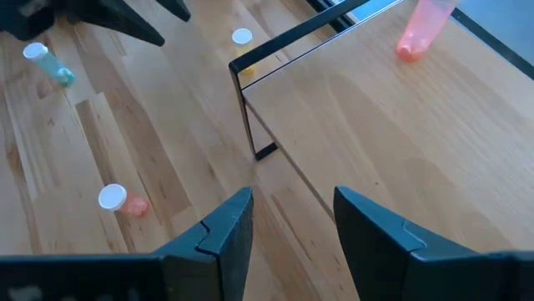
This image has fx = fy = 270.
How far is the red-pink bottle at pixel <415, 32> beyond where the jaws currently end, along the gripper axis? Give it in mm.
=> 130 mm
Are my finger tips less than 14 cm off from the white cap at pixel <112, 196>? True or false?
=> False
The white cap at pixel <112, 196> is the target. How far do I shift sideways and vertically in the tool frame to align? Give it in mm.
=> Left: 177 mm, down: 86 mm
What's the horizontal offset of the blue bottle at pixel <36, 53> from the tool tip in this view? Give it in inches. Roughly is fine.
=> Left: 13 in
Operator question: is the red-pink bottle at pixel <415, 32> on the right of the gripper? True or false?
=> True
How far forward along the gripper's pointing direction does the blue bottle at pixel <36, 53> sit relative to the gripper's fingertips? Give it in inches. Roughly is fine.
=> 11 in
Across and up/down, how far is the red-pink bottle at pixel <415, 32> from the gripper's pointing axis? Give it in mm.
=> Right: 99 mm, up: 69 mm
